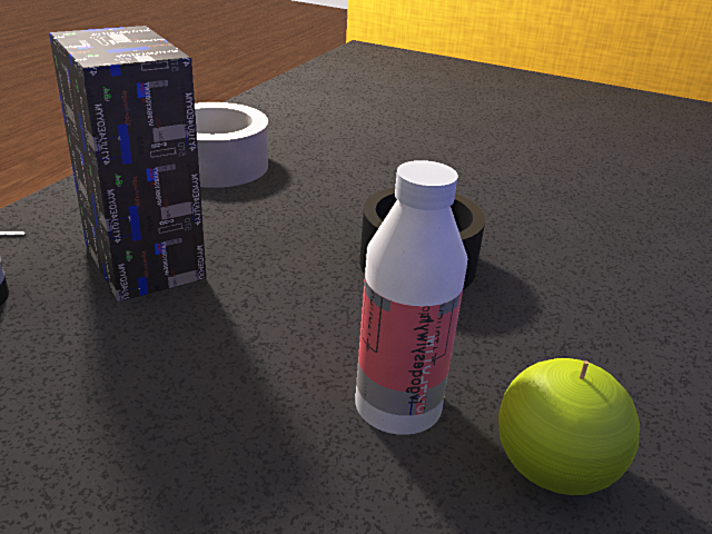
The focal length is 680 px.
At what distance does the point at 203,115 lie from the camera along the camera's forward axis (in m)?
0.704

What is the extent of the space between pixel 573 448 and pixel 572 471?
0.040 feet

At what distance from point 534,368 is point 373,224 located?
0.622ft

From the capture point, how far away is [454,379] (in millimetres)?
438

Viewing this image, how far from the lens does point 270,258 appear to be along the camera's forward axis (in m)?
0.550

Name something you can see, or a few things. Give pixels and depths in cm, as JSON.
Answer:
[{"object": "box", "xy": [132, 155], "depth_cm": 44.0}, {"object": "bottle", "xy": [411, 303], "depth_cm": 34.5}]

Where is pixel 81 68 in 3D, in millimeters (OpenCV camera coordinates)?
(-161, -117, 400)

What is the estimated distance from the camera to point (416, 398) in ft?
1.248

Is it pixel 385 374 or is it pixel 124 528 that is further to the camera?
pixel 385 374

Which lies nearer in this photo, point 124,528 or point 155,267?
point 124,528

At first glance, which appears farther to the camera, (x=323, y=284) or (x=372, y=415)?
(x=323, y=284)

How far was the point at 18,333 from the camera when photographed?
451 mm

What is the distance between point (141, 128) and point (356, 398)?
0.218m

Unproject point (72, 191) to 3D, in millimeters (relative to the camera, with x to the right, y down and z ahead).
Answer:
(-261, -69, 628)

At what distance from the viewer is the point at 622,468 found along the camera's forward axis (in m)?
0.338

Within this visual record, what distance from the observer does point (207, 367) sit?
43.3cm

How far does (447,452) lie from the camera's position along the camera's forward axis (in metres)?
0.385

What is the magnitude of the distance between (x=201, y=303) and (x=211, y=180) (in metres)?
0.192
